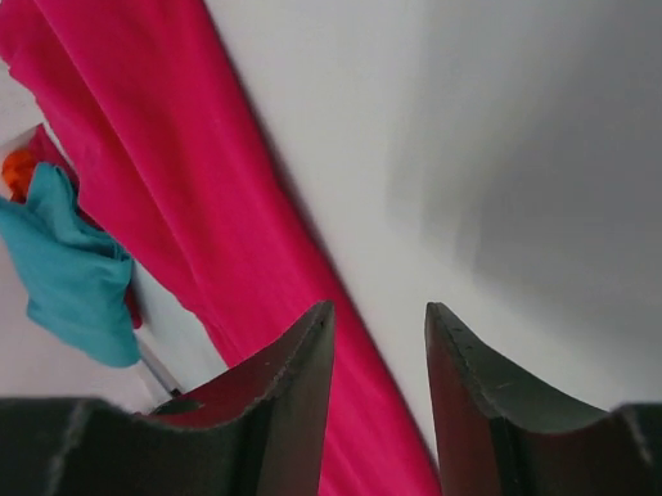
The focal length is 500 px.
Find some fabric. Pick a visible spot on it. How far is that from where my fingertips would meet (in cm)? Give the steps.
Where the fingertips would meet: at (379, 303), depth ≈ 14.9 cm
Fabric: at (73, 269), depth ≈ 50.7 cm
Ahead = object depth - fingertip depth = 50.7 - 14.9 = 35.8 cm
Right of the fingertips ≈ -31.4 cm
Down from the fingertips ≈ 0.6 cm
Distance = sqrt(ahead^2 + right^2 + down^2) = sqrt(35.8^2 + (-31.4)^2 + 0.6^2) = 47.6 cm
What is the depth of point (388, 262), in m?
0.188
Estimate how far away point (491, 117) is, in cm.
12.9
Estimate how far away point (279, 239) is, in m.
0.218
